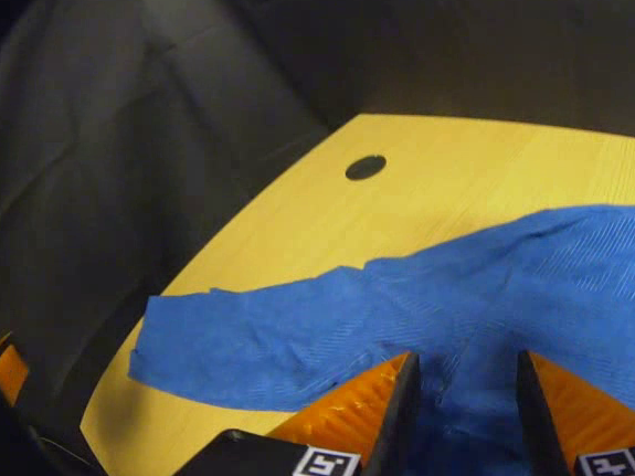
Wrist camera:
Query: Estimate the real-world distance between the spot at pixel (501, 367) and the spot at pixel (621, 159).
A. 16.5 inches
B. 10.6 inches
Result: B
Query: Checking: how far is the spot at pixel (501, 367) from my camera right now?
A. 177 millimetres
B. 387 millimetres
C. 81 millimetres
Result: A
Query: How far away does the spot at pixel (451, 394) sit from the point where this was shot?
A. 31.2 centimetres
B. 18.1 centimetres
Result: B
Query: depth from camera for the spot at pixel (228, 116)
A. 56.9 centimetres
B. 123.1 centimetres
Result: A
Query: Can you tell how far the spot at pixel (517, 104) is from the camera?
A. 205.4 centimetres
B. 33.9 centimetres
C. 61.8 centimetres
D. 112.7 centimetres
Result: B
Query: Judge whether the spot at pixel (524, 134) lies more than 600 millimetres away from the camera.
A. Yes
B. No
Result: B
